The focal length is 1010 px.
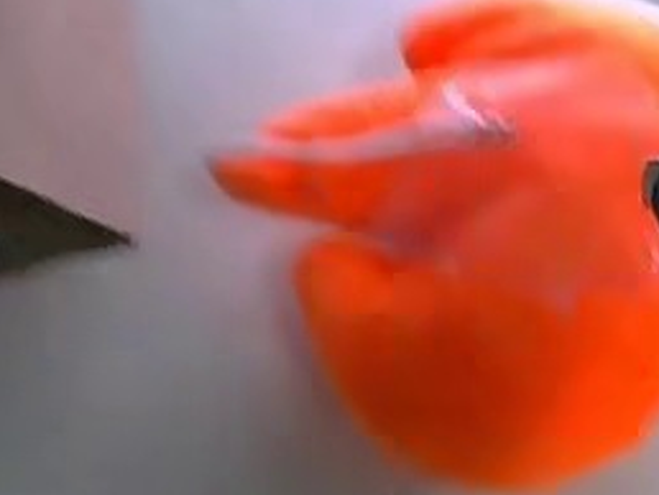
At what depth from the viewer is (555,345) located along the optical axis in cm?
15.7

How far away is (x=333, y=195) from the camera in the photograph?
0.563 ft

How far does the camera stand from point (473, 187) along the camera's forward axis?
0.164 metres

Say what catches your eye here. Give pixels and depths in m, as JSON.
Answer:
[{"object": "bright orange round plush toy", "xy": [509, 253], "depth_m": 0.160}]

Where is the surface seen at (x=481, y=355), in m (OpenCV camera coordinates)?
(0.023, 0.016, 0.157)

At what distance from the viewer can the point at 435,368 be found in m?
0.159

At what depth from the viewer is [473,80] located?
175mm

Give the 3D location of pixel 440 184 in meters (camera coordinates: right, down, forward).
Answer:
(0.018, -0.010, 0.165)

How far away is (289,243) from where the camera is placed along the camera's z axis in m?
0.194

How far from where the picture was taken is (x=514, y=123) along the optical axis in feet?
0.552

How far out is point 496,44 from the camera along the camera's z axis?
0.186 m
